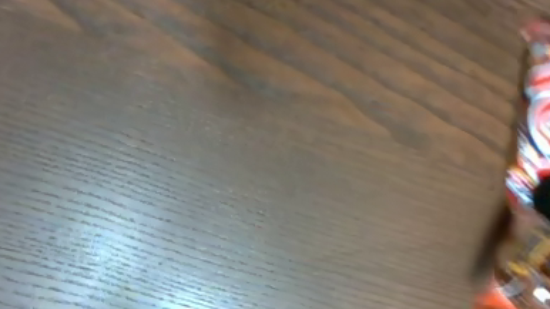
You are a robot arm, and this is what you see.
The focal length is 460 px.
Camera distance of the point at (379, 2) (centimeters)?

23.5 cm

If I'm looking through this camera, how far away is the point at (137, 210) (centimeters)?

24.0 cm

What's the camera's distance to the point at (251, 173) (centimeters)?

24.2 cm

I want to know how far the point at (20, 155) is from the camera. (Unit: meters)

0.231 m

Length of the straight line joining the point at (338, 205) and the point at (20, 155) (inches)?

6.3 in

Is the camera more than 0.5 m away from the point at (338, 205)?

no

